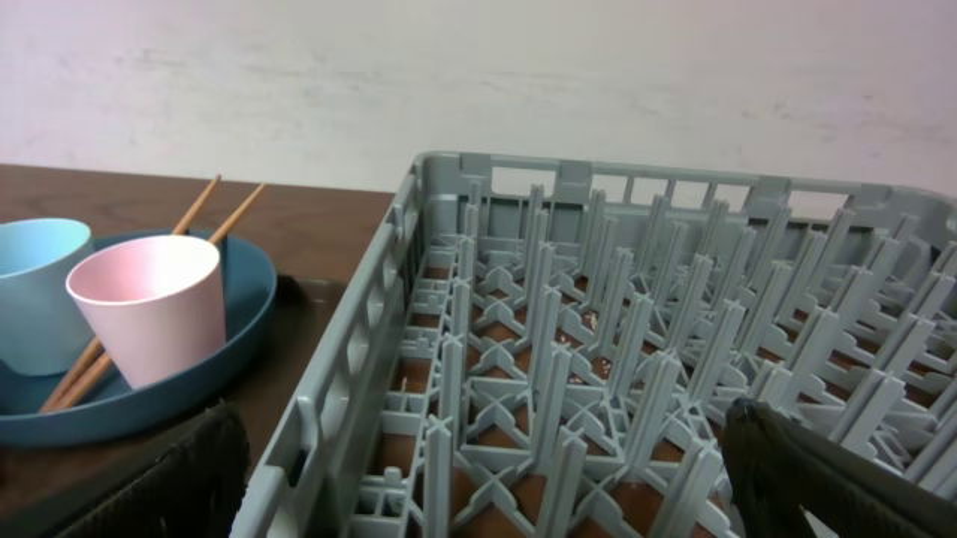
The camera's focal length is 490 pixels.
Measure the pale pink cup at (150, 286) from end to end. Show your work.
Physical size ~ 8.9 cm
Edge pixels: (128, 241), (191, 367)
Size in pixels = sqrt((191 - 128)**2 + (367 - 241)**2) = 141 px
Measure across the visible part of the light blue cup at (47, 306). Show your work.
Physical size ~ 10.2 cm
Edge pixels: (47, 218), (47, 375)
Size in pixels = 375 - 218 = 157 px
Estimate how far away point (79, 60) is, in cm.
55.9
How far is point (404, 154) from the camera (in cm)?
59.2
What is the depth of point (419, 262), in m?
0.43
